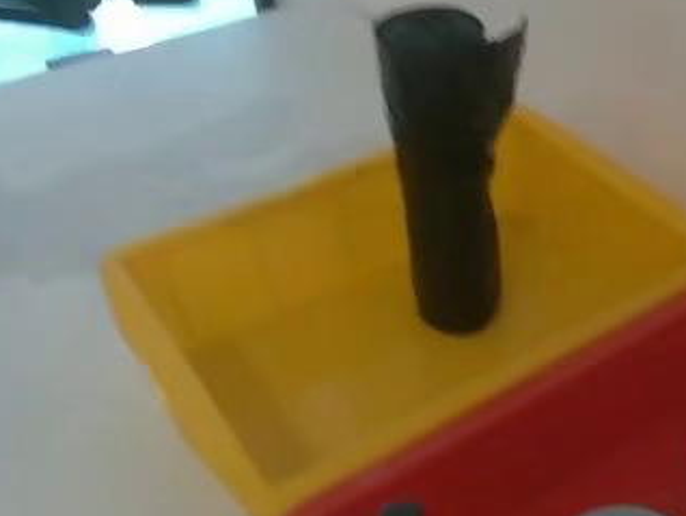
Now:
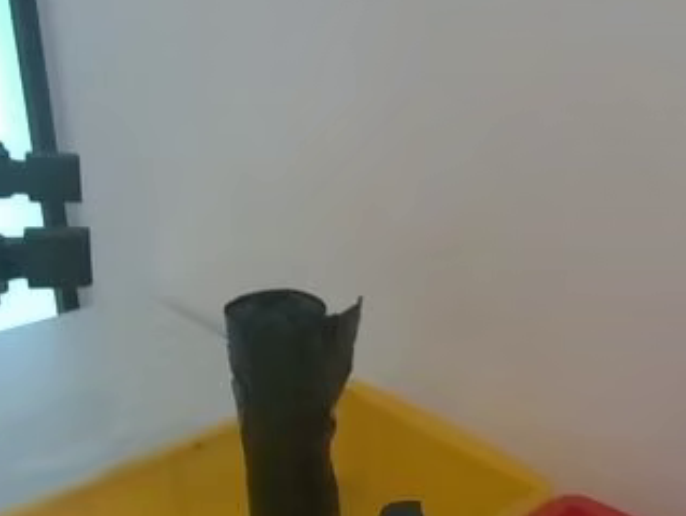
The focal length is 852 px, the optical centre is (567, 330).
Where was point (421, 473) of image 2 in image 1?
[591, 217]
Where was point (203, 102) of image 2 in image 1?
out of view
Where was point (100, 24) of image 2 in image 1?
out of view
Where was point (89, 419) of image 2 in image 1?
[272, 131]
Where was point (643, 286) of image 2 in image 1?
out of view
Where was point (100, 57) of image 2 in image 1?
out of view
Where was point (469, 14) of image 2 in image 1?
out of view
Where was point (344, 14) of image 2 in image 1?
out of view
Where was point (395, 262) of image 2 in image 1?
out of view
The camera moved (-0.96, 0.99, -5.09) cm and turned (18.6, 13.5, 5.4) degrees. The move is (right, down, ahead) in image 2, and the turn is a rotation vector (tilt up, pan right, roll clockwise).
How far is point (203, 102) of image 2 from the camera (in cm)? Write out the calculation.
Match in image 1: out of view, so can't triangulate
Depth by eye ~ 64.6 cm
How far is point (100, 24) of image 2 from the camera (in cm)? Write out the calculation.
Match in image 1: out of view, so can't triangulate
Depth by eye ~ 71.4 cm
